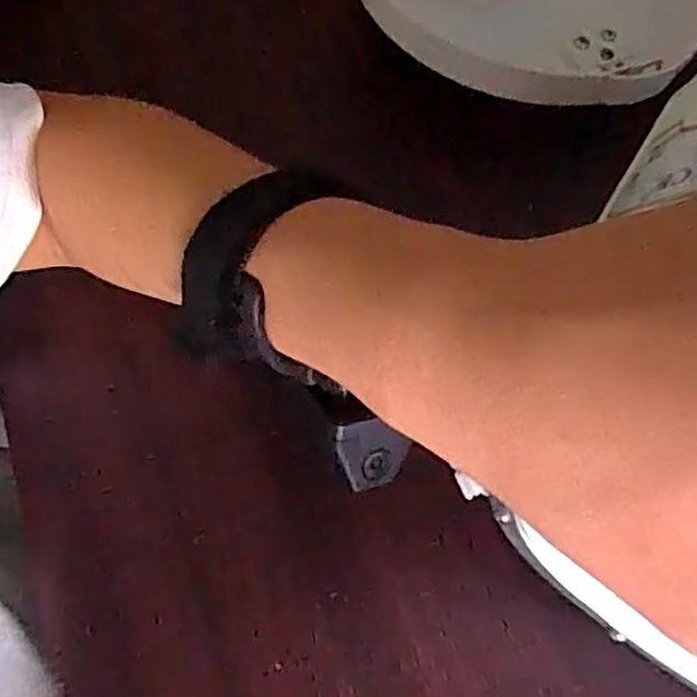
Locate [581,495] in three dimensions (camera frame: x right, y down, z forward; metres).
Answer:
(0.044, 0.027, 0.141)

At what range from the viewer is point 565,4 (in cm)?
38.6

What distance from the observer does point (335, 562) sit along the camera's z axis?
0.32 m

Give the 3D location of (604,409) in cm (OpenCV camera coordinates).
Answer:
(4.7, 1.1, 13.6)

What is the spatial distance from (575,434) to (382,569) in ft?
0.65

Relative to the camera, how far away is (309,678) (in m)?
0.31

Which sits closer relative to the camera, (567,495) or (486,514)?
(567,495)

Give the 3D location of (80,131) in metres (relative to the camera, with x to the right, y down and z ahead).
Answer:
(-0.110, -0.089, 0.285)

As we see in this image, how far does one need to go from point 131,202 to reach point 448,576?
0.20 meters

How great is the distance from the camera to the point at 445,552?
0.32 m

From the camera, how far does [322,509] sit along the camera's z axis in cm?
32.6

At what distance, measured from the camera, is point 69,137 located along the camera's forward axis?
28.7 cm

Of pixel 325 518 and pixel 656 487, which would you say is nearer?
pixel 656 487

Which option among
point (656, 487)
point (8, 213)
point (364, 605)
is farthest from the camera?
point (364, 605)

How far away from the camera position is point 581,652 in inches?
12.24

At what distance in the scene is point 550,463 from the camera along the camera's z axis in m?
0.14

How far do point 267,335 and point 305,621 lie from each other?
6.35 inches

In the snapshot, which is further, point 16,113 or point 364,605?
point 364,605

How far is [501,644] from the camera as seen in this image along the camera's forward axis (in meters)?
0.31

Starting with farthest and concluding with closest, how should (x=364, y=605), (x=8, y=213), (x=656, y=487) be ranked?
(x=364, y=605) > (x=8, y=213) > (x=656, y=487)

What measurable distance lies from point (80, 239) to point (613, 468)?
0.25 metres

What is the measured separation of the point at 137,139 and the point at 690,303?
22.8cm
